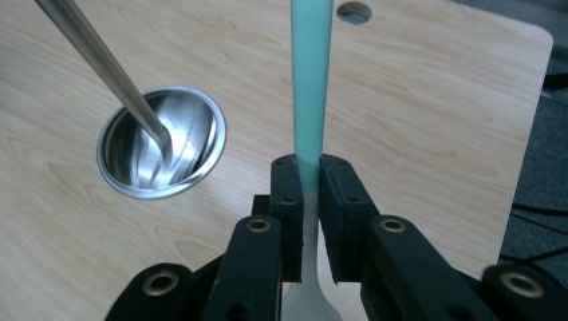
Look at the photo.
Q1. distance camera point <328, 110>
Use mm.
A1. 341 millimetres

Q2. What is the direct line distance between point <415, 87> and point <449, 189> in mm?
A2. 132 millimetres

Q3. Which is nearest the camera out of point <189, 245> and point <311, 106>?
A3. Point <311, 106>

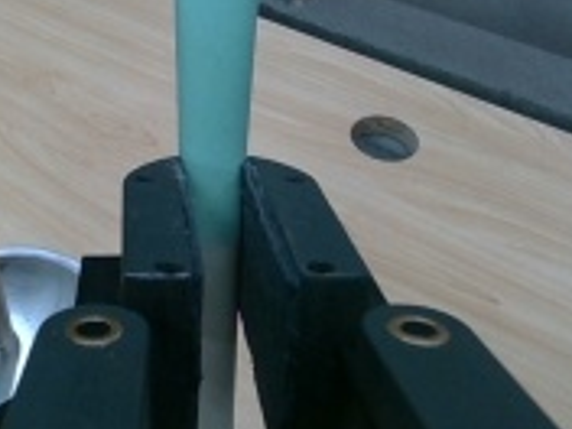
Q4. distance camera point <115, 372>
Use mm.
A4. 62 millimetres

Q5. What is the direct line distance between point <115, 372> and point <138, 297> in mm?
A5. 13 millimetres

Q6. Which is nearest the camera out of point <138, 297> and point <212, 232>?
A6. Point <138, 297>

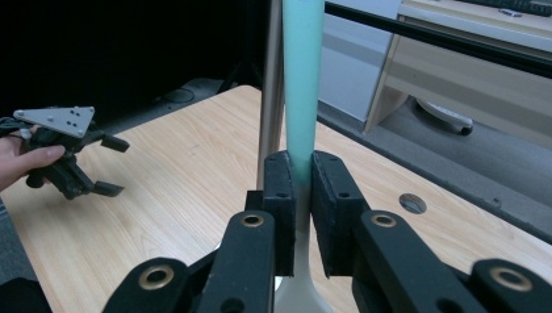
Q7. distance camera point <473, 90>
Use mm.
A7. 1326 millimetres

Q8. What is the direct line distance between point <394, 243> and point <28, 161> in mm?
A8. 457 millimetres

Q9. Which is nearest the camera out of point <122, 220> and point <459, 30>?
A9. Point <122, 220>

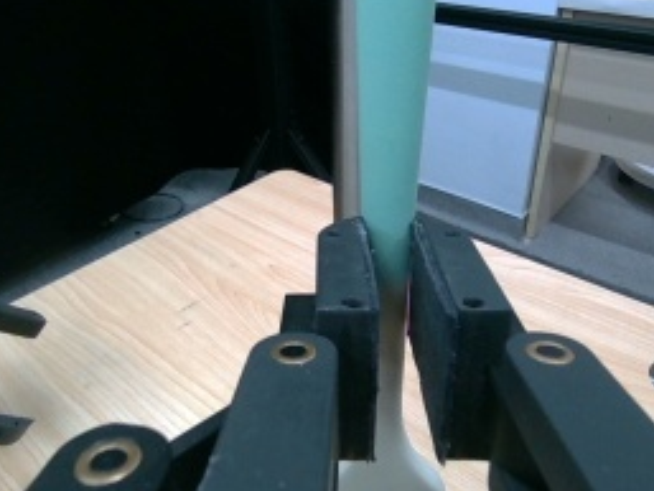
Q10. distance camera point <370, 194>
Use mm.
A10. 96 millimetres

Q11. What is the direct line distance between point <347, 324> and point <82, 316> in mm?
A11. 535 millimetres

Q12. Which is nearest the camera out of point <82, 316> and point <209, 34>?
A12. Point <82, 316>

